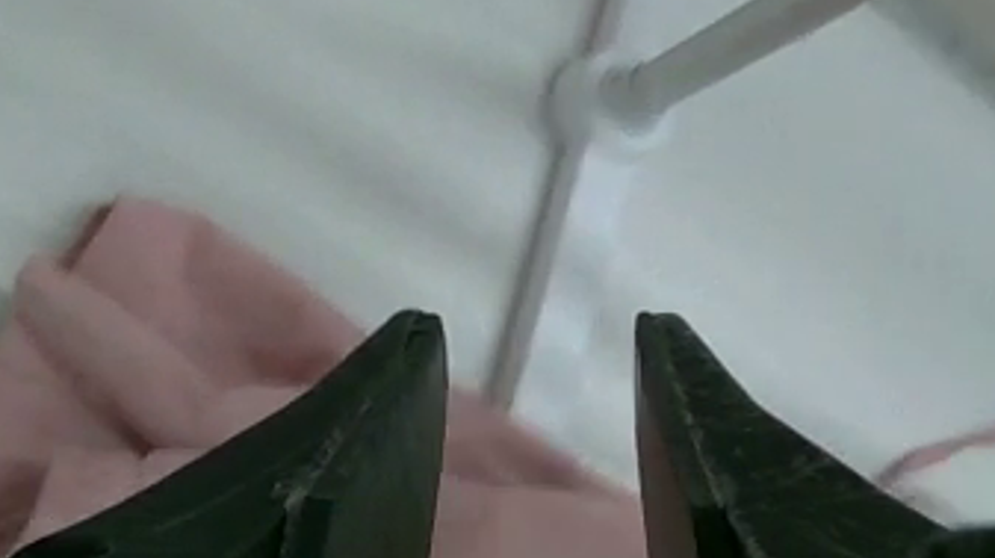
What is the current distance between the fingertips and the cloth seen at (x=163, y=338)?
roughly 0.309 metres

